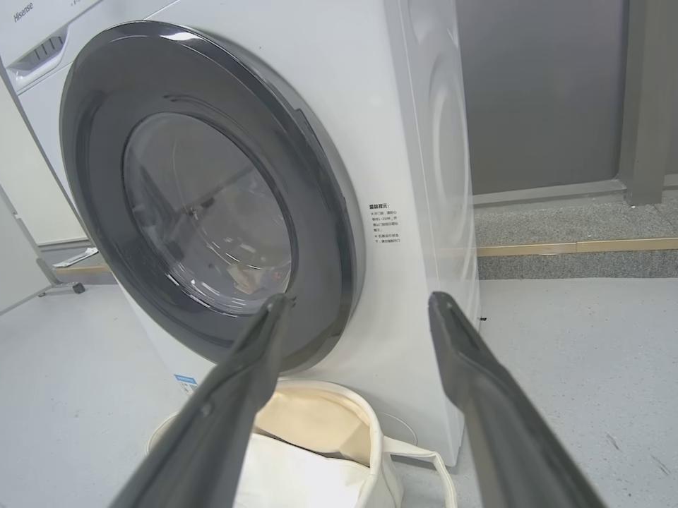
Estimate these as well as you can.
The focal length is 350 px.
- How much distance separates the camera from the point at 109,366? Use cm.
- About 119.8 cm.
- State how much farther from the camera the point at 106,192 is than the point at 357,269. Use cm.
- About 15.6 cm.
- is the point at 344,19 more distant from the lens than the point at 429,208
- No.
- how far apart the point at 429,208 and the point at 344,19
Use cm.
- About 21.8 cm.
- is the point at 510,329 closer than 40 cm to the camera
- No.
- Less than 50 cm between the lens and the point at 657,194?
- No.
